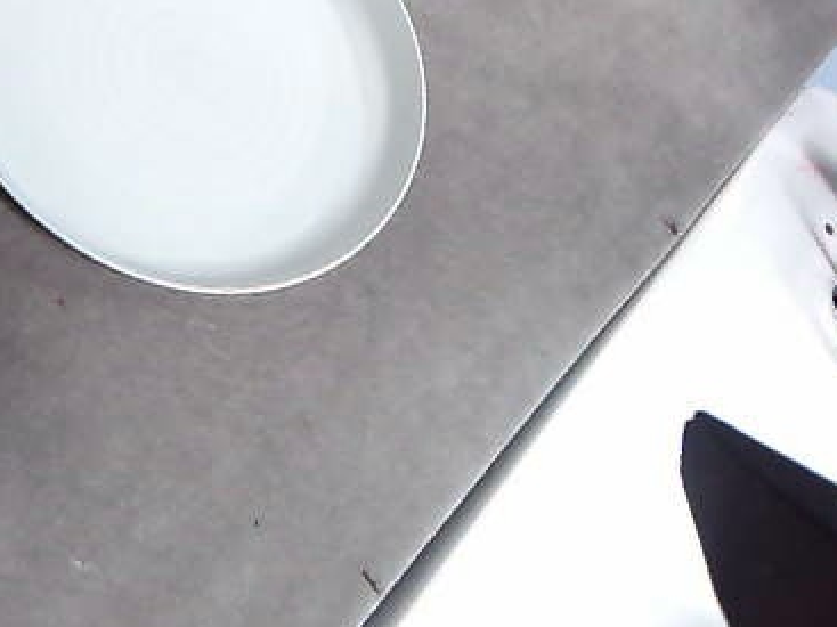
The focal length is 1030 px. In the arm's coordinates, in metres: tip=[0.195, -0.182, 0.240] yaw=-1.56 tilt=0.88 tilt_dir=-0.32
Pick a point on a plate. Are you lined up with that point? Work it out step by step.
Plate: pixel (176, 58)
Going straight down, the gripper lands at: (30, 607)
Error right in the image ~ 0.029 m
Error up in the image ~ 0.192 m
Image right, in the arm's axes = (cos(yaw), sin(yaw)) = (cos(-1.56), sin(-1.56)) = (0.011, -1.000)
Image up, in the arm's axes = (-sin(yaw), cos(yaw)) = (1.000, 0.011)
Move = error right * image right + error up * image up = 0.029 * (0.011, -1.000) + 0.192 * (1.000, 0.011) = (0.192, -0.027) m
Goal = tip + move = (0.195, -0.182) + (0.192, -0.027) = (0.387, -0.209) m
Length of the move = sqrt(0.192**2 + (-0.027)**2) = 0.194 m
Lined up (within 0.02 m)? 0.194 >= 0.02, so no
